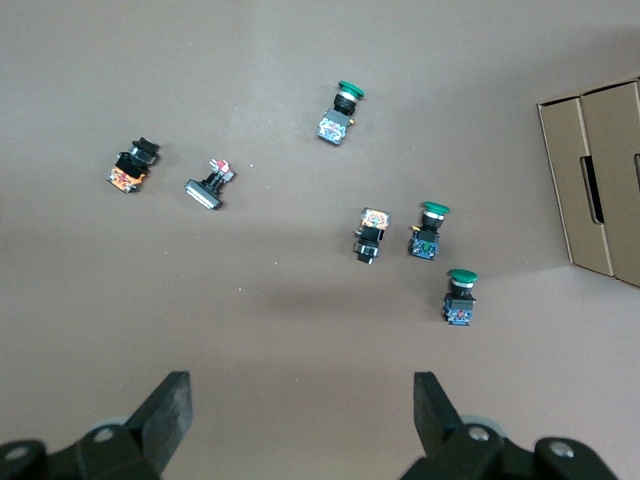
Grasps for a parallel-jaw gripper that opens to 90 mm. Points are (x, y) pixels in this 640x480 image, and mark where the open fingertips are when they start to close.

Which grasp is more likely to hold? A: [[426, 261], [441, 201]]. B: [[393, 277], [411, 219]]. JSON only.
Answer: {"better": "A", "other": "slips"}

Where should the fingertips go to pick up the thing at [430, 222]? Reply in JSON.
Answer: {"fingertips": [[406, 224], [443, 233]]}

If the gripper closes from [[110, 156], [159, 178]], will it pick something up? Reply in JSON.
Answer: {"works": true}

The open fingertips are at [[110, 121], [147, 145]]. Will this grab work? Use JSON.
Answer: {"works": false, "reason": "finger_hits_object"}

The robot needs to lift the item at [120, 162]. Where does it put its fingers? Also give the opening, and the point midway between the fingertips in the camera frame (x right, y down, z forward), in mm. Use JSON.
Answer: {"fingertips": [[110, 151], [160, 182]], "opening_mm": 80, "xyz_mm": [-262, -104, 538]}

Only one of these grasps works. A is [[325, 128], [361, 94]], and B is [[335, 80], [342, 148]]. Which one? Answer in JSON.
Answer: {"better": "B", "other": "finger_hits_object"}

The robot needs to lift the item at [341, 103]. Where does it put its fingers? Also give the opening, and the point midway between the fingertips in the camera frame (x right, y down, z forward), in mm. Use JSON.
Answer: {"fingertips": [[322, 105], [359, 125]], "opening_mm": 58, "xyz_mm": [25, -173, 530]}

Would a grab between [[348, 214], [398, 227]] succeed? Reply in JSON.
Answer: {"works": true}

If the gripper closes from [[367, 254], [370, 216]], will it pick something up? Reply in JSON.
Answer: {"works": false, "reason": "too_narrow"}

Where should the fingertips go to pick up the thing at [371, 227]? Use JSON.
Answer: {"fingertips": [[350, 230], [387, 240]]}

